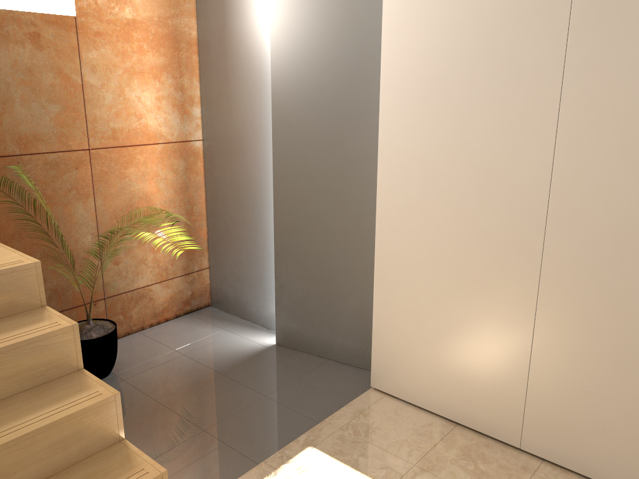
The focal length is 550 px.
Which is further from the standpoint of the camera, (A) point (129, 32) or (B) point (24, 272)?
(A) point (129, 32)

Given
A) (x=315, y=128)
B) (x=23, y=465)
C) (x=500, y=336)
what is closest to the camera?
(x=23, y=465)

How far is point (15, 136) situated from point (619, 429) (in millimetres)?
3097

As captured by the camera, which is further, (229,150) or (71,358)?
(229,150)

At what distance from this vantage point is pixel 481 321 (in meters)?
2.41

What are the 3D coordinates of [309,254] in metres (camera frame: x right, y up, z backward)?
(-0.06, -0.08, -3.19)

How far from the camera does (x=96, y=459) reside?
1.80 metres

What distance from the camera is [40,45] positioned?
2886 mm

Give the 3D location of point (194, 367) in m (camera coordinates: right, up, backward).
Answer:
(-0.72, -0.74, -3.19)

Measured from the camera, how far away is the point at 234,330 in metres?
3.68

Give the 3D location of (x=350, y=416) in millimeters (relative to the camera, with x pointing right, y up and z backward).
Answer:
(149, -855, -2674)

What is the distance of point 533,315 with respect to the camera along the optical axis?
226cm

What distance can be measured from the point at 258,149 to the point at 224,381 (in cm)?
140

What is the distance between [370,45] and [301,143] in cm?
64

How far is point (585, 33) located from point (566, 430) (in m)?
1.54

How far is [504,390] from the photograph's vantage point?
2.41m

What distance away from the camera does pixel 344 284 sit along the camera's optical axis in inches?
123

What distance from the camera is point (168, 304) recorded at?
12.5 ft

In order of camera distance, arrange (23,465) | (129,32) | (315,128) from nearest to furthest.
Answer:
(23,465)
(315,128)
(129,32)

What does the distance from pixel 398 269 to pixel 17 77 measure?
2161 millimetres

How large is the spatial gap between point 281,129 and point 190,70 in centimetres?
94

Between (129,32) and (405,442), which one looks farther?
(129,32)

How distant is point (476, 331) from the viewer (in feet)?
8.01
